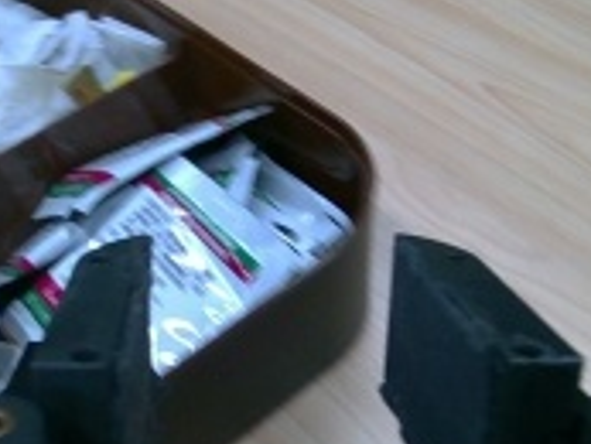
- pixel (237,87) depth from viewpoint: 11.3 inches.
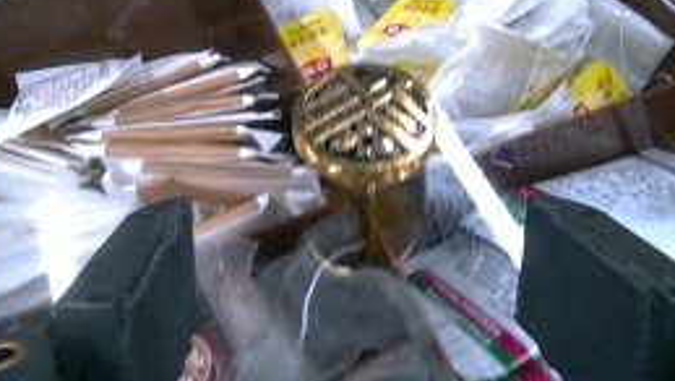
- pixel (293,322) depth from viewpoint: 5.2 inches.
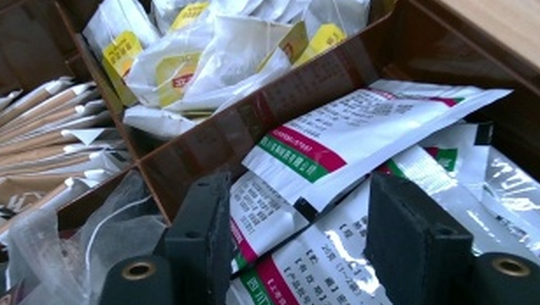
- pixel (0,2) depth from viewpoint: 7.6 inches.
